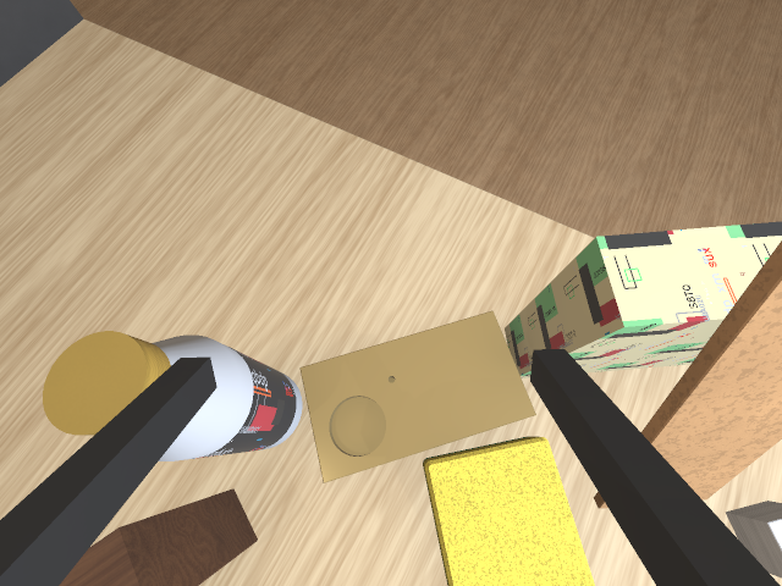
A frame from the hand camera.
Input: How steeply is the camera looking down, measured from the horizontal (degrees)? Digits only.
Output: 69
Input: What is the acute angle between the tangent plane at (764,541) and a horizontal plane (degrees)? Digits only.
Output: 90
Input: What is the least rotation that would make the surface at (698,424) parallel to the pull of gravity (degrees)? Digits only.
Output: 29
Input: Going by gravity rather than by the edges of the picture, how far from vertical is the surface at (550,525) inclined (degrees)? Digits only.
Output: 90
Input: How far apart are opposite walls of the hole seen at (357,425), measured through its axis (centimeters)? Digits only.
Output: 3
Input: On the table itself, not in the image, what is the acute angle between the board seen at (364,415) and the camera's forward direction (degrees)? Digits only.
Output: 78
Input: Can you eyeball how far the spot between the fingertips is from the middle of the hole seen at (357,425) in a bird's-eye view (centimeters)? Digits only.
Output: 2
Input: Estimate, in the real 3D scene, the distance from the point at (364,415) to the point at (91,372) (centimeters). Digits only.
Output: 15
